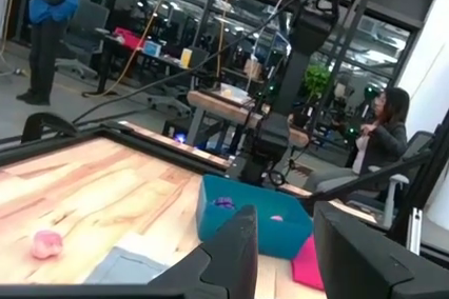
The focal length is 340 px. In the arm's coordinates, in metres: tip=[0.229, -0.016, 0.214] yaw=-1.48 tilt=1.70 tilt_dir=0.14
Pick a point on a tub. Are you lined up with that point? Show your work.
Tub: pixel (279, 239)
Where the gripper would land if lowered vertically: below the picture
Error right in the picture ≈ 0.105 m
Error up in the picture ≈ 0.400 m
Picture right, in the arm's axes = (cos(yaw), sin(yaw)) = (cos(-1.48), sin(-1.48)) = (0.091, -0.996)
Picture up, in the arm's axes = (-sin(yaw), cos(yaw)) = (0.996, 0.091)
Move = error right · picture right + error up · picture up = 0.105 · (0.091, -0.996) + 0.400 · (0.996, 0.091) = (0.408, -0.068) m
New position = tip + move = (0.229, -0.016) + (0.408, -0.068) = (0.637, -0.084) m
Distance to move = √(0.408² + (-0.068)²) = 0.414 m
Lined up (within 0.02 m)? 0.414 ≥ 0.02, so no
